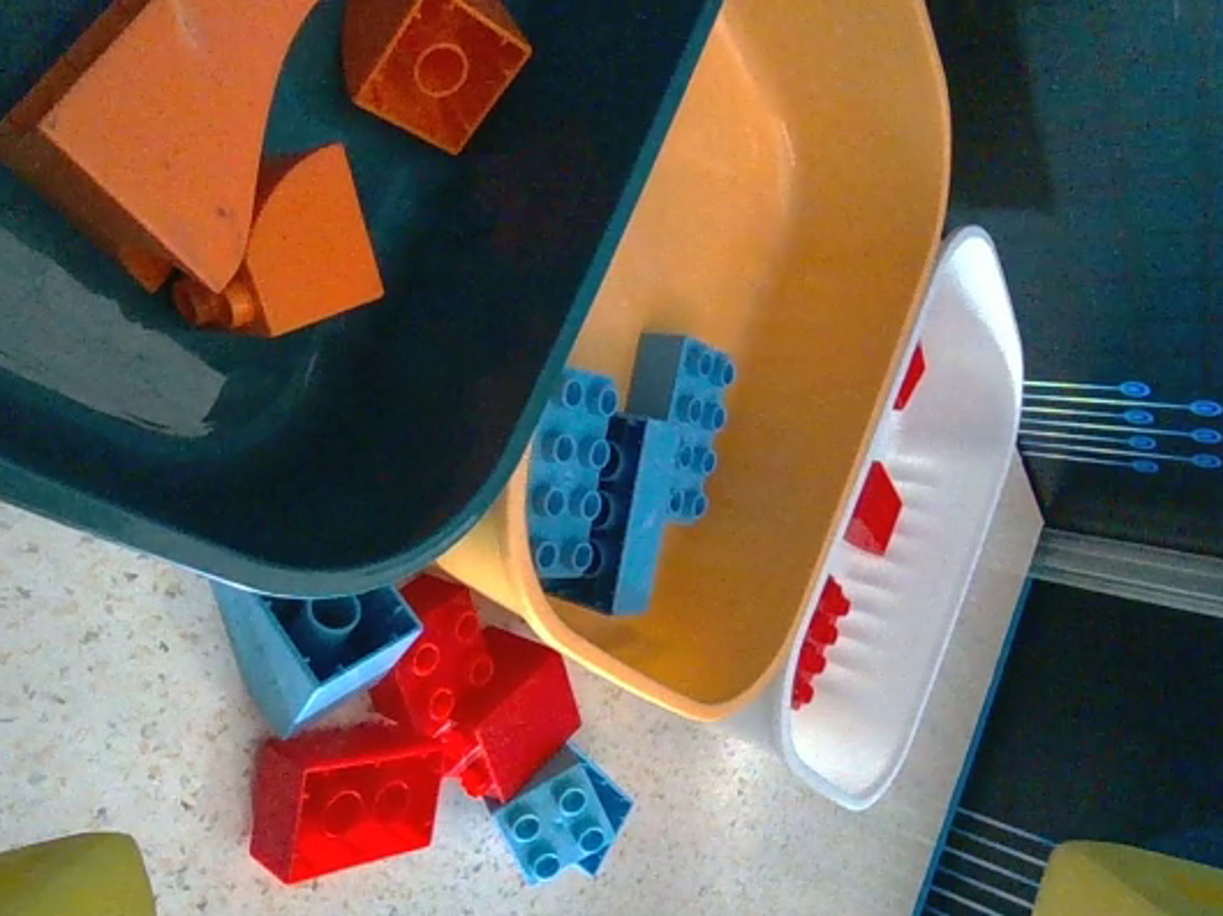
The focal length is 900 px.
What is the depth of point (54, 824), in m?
0.20
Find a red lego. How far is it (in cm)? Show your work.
Pixel: (343, 796)
Endpoints: (254, 815), (438, 784)
Size in pixels = sqrt((438 - 254)^2 + (815 - 784)^2) = 187 px
Real size: about 5.0 cm
Depth = focal length * real size / size in pixels = 900 * 5.0 / 187 = 24.1 cm
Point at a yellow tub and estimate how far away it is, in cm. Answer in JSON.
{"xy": [780, 241], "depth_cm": 36.3}
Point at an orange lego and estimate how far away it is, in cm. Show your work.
Pixel: (426, 63)
Endpoints: (345, 76), (514, 76)
Size in pixels = 514 - 345 = 169 px
Real size: about 4.0 cm
Depth = focal length * real size / size in pixels = 900 * 4.0 / 169 = 21.3 cm
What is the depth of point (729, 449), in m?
0.35
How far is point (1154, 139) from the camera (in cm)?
40.0
